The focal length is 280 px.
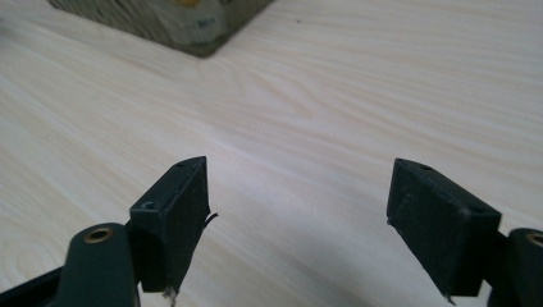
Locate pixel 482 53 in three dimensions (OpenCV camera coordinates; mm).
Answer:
(163, -78, 212)

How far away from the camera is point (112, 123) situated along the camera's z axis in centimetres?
20.8

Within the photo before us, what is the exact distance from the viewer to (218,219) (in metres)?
0.155

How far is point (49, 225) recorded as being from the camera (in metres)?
0.163

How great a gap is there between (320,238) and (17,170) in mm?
209

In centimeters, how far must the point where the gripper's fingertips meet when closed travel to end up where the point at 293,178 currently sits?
5.3

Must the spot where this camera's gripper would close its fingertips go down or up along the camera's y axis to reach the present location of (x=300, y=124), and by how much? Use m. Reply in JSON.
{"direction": "up", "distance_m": 0.028}

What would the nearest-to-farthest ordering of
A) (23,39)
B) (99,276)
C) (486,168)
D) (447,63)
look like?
(99,276) < (486,168) < (447,63) < (23,39)

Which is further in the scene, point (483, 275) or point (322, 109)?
point (322, 109)

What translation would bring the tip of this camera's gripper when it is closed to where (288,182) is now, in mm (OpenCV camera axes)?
(2, 8, 51)

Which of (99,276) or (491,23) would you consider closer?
(99,276)

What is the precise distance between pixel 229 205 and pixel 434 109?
0.484 ft

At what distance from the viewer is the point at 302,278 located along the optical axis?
0.133 meters

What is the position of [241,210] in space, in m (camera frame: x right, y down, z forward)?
(-0.016, 0.032, 0.156)

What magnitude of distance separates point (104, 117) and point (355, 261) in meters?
0.203

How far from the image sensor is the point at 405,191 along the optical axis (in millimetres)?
90

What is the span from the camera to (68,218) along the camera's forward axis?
0.540 feet

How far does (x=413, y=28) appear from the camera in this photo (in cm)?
23.9

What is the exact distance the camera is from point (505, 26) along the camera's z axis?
228 millimetres

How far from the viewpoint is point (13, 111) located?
22.8 centimetres

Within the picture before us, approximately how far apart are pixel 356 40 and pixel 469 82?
9.2cm

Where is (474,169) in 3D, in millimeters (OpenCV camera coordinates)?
(116, 9, 156)

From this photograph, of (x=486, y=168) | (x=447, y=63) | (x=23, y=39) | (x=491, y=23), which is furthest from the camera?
(x=23, y=39)

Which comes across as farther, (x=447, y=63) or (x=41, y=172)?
(x=447, y=63)

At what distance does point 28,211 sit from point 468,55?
12.74 inches

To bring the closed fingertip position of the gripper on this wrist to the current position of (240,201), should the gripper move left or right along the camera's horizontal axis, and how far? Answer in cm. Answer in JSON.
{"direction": "left", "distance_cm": 2.6}

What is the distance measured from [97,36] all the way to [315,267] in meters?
0.308
